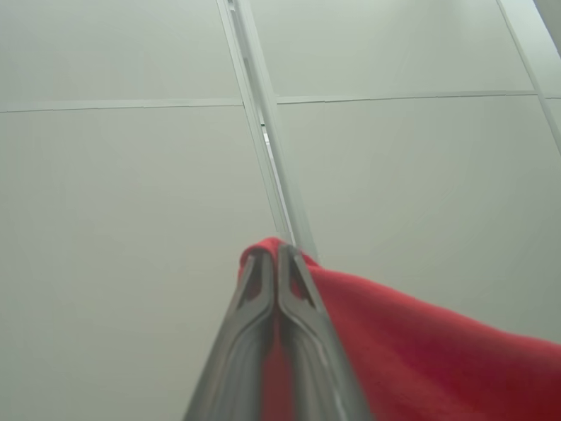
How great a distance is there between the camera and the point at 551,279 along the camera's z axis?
0.855 meters

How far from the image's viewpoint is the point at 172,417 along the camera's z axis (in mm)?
551

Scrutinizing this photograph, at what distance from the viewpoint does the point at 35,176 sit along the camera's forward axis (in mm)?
571

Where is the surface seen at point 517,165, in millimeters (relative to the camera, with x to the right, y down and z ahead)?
(695, -131, 1019)

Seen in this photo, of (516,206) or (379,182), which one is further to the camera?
(516,206)

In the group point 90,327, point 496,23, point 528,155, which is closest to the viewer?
point 90,327

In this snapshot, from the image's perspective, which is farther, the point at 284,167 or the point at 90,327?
the point at 284,167

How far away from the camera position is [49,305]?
0.531 metres

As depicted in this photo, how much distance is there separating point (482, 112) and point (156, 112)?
0.908 meters

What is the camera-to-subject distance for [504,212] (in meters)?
0.917

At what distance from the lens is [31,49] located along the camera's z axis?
2.061 ft

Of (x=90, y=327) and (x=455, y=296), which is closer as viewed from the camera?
(x=90, y=327)

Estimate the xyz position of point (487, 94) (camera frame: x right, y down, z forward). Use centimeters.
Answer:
(61.9, -34.9, 105.4)

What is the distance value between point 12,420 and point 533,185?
1.307m

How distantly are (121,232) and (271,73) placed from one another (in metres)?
0.479

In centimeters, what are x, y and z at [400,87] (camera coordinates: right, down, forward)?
(31.9, -32.7, 94.3)

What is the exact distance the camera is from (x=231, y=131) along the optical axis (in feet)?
2.412

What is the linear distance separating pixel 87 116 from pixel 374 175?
617 mm

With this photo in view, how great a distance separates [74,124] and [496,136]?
107.8cm

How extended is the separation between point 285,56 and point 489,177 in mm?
641

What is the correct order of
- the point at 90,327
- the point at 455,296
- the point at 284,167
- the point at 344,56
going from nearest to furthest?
the point at 90,327 → the point at 284,167 → the point at 455,296 → the point at 344,56

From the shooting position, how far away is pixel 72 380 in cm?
51.4

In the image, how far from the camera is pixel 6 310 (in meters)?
0.506
